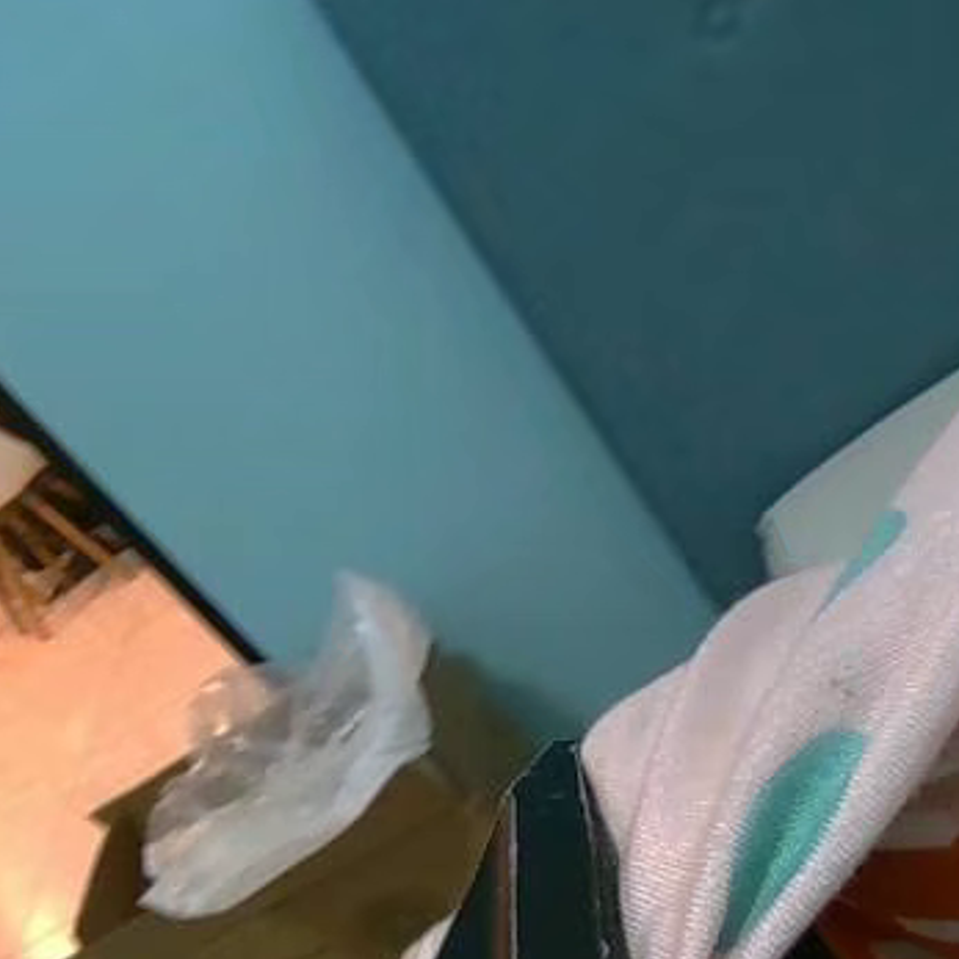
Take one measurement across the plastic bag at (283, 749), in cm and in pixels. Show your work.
Real size ≈ 31.7 cm
Endpoints: (144, 865), (426, 633)
Apparent size = √((426 - 144)² + (865 - 633)²) = 365 px
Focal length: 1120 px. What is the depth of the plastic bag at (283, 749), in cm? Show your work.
Depth = focal length · real size / apparent size = 1120 · 31.7 / 365 = 97.3 cm
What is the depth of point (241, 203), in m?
0.869
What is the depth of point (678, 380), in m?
0.874
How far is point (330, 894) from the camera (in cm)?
91.1
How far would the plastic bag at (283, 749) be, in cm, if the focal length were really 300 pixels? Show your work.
Depth = focal length · real size / apparent size = 300 · 31.7 / 365 = 26.1 cm
